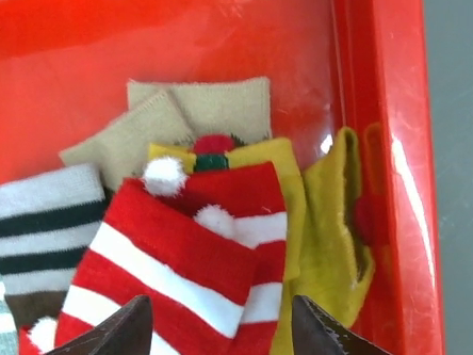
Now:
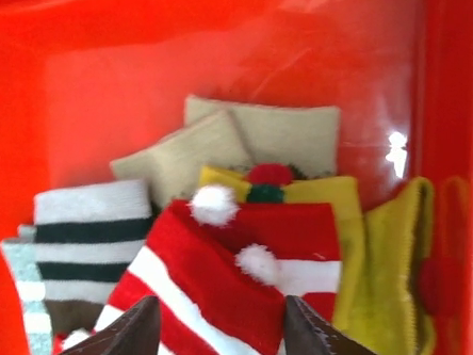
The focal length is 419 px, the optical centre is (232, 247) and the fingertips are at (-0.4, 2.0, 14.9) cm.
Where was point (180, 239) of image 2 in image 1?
[142, 207]
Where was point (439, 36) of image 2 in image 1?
[347, 5]
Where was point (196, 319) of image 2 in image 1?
[165, 281]
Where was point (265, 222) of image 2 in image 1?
[215, 185]
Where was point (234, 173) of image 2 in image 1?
[180, 147]
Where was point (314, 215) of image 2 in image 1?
[258, 174]
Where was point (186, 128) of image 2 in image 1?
[130, 110]
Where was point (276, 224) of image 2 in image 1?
[225, 186]
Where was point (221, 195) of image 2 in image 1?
[172, 164]
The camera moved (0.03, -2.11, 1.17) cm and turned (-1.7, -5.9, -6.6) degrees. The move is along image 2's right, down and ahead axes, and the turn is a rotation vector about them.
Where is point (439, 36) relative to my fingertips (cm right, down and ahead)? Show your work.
Same point in image 1: (347, 5)
Lens distortion: small
Corrected for the turn = (347, 5) rotated by (1.7, 5.9, 6.6) degrees = (427, -3)
Parallax in y = -3 - 36 = -39 px
Pixels from centre = -3 - 247 = -250 px
Depth = (focal length * move down - pixels from centre * move ahead) / parallax = (419 * (-2.11) - (-250) * 1.17) / (-39) = (-884.09 - (-292.5)) / (-39) = -591.59 / (-39) = 15.2 cm
Right of the camera ≈ 7.6 cm
Down from the camera ≈ -7.8 cm
From the fingertips = (right, down, depth) - fingertips = (7.6, -7.8, 15.2) - (-0.4, 2.0, 14.9) = (8.0, -9.8, 0.3) cm
Between the fingers? no
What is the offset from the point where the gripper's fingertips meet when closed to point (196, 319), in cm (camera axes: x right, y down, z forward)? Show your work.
Same point in image 1: (165, 281)
Lens distortion: small
Corrected for the turn = (165, 281) rotated by (1.7, 5.9, 6.6) degrees = (206, 263)
Parallax in y = 263 - 319 = -56 px
Pixels from centre = 263 - 247 = 16 px
Depth = (focal length * move down - pixels from centre * move ahead) / parallax = (419 * (-2.11) - 16 * 1.17) / (-56) = (-884.09 - 18.72) / (-56) = -902.81 / (-56) = 16.1 cm
Right of the camera = (x - centre x) * depth / focal length = (196 - 232) * 16.1 / 419 = -1.4 cm
Down from the camera = (y - centre y) * depth / focal length = (319 - 247) * 16.1 / 419 = 2.8 cm
From the fingertips = (right, down, depth) - fingertips = (-1.4, 2.8, 16.1) - (-0.4, 2.0, 14.9) = (-1.0, 0.8, 1.2) cm
Between the fingers? maybe
